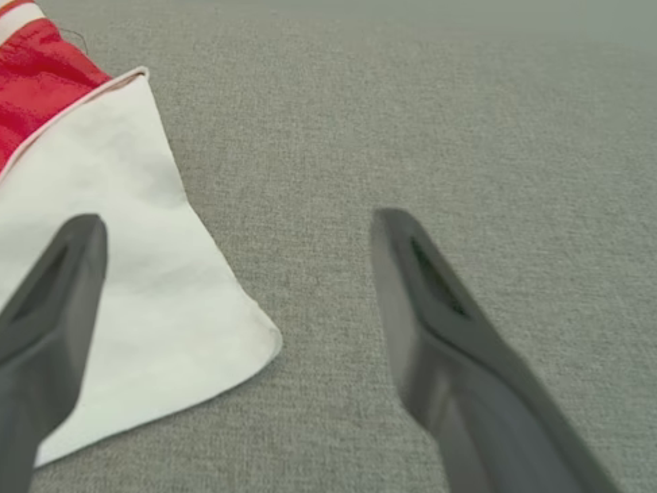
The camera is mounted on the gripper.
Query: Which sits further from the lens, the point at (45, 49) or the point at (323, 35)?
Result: point at (323, 35)
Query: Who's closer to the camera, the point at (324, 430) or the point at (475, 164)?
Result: point at (324, 430)
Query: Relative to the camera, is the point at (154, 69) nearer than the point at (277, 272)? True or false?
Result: false
